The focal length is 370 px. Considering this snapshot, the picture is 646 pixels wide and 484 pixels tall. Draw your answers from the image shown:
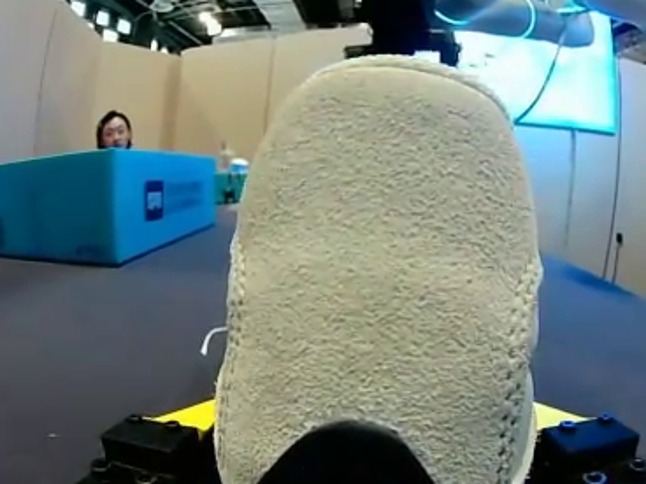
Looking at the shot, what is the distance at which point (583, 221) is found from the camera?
1.92m

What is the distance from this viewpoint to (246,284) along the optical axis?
0.07 meters

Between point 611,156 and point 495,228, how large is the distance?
8.401 feet

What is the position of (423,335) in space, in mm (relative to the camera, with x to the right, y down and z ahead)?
(17, 16, 61)

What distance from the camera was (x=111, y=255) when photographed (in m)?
0.41

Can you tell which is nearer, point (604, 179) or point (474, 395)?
point (474, 395)

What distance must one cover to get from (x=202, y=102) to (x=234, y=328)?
2.86 metres

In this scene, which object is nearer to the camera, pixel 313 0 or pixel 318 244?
pixel 318 244

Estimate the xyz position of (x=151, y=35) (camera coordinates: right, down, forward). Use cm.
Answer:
(-282.3, -325.3, 480.2)

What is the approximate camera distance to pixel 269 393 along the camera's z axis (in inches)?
2.57

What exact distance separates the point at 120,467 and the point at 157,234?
1.619ft

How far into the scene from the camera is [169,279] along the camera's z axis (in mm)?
368

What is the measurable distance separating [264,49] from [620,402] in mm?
2753

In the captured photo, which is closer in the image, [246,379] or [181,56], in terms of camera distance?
[246,379]

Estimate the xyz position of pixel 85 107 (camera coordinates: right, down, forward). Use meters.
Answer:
(-1.568, -0.867, 1.934)

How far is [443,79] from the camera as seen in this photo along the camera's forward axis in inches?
2.80

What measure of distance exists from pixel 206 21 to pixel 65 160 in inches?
237.23

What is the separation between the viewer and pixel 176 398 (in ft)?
0.54

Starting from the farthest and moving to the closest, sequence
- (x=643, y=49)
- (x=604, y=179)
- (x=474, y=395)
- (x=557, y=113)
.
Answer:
(x=643, y=49) > (x=604, y=179) > (x=557, y=113) > (x=474, y=395)

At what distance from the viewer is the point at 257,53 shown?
2.41 m

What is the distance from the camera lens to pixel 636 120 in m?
1.70

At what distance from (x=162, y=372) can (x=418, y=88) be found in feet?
0.64

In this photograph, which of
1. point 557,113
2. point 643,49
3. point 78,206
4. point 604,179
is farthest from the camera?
point 643,49
